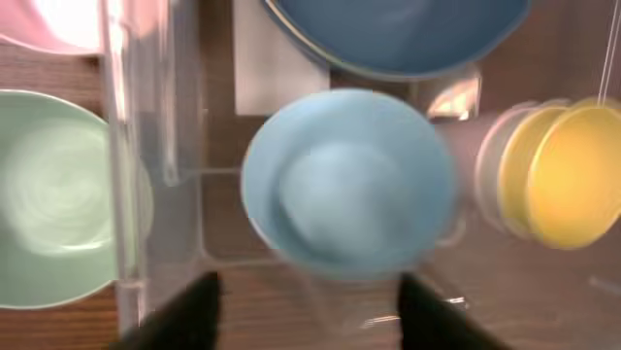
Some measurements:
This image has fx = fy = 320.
[request] Quick one: depth of the blue bowl at (389,39)? Tell me briefly.
[reply] Approximately 21.9 cm.
[request] Quick one: depth of the green bowl at (56,225)? Tell me briefly.
[reply] Approximately 21.0 cm.
[request] Need the left-right offset of the green bowl at (56,225) wrt the fingertips. Tell me briefly.
[reply] Looks like 17.1 cm to the left.
